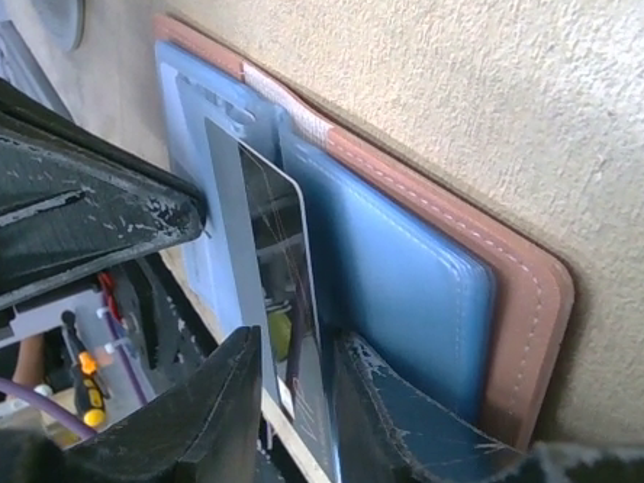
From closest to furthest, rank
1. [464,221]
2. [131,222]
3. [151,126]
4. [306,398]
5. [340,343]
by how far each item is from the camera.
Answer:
1. [464,221]
2. [340,343]
3. [306,398]
4. [131,222]
5. [151,126]

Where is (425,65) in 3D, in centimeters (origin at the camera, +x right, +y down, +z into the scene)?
(1.7, -2.9, 10.3)

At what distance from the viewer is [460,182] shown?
105 millimetres

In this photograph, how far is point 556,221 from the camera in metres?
0.090

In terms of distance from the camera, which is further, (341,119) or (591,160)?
(341,119)

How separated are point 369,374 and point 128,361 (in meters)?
0.433

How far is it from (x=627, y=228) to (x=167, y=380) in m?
0.329

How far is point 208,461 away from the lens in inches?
2.69

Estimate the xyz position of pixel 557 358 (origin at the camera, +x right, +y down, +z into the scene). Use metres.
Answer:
(0.037, 0.018, 0.099)

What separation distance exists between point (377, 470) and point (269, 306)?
3.98 inches

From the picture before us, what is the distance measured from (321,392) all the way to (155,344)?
9.11 inches

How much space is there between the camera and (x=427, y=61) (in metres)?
0.102

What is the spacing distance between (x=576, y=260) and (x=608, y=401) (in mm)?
22

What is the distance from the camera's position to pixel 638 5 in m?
0.070

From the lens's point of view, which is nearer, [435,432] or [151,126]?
[435,432]

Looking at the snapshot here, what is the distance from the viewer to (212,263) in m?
0.207

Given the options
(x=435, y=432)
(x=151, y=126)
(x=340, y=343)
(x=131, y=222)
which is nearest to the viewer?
(x=435, y=432)

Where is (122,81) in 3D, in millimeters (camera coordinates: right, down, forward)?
(-88, -70, 272)

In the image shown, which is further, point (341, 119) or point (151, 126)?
point (151, 126)

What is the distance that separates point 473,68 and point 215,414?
63 mm

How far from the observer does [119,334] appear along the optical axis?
1.631 feet

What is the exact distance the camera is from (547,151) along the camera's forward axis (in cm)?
8.7

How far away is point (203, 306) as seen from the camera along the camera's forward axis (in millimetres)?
279
